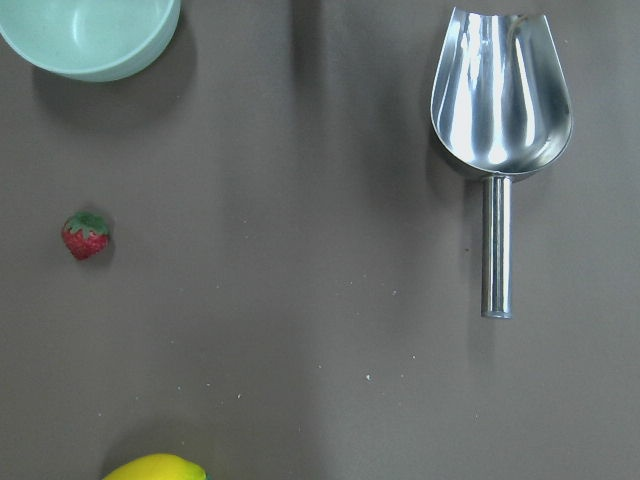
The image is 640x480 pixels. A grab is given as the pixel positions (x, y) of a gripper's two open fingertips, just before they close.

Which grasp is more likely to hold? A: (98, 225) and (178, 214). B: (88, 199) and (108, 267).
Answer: B

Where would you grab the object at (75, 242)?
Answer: [[83, 275], [101, 201]]

